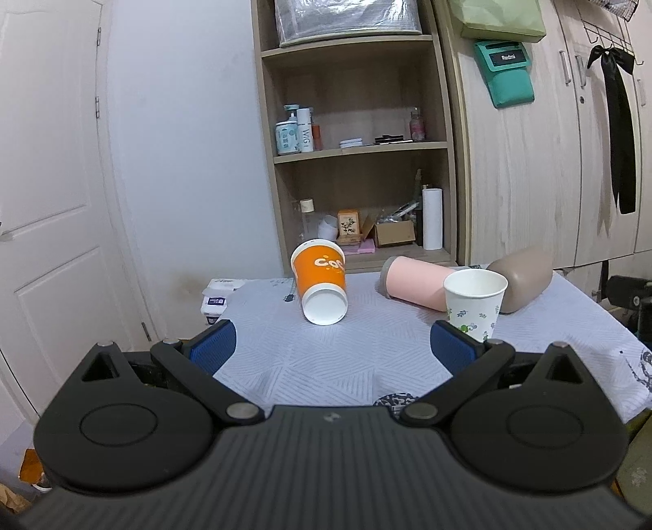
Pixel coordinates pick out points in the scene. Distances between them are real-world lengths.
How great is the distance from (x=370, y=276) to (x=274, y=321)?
19.2 cm

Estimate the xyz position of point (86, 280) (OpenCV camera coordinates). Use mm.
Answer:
(-956, 112, 909)

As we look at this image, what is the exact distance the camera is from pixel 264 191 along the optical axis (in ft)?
3.66

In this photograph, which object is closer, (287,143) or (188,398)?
(188,398)

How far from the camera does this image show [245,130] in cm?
104.7

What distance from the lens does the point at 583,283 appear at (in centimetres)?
70.9

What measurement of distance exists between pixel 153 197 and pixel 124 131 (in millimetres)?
346

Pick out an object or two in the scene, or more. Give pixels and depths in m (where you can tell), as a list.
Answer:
- pink cup [416, 283]: 0.395 m
- orange paper cup [322, 285]: 0.379 m
- white patterned cloth [346, 359]: 0.322 m
- white door [53, 204]
- white floral paper cup [475, 304]: 0.272 m
- tan cup [524, 277]: 0.332 m

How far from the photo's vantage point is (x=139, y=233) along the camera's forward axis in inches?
47.40

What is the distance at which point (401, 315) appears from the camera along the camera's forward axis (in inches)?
15.61

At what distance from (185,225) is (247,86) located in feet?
2.04

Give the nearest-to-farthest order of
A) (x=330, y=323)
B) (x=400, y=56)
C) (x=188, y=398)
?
(x=188, y=398), (x=330, y=323), (x=400, y=56)

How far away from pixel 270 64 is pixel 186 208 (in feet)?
2.31

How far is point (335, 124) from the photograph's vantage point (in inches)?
37.55

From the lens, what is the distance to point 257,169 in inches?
42.97

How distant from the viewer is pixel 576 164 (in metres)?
0.60

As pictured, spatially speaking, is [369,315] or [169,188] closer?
[369,315]

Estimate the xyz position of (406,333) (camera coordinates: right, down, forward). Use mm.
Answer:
(93, 100, 356)
